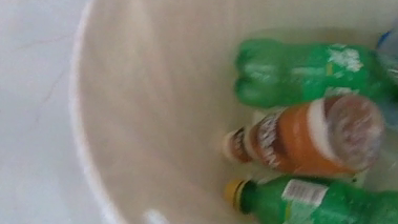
To pick up the brown bottle @ x=304, y=136, how wide is it across? Reply in plain English.
I'd put it at 5.6 centimetres.
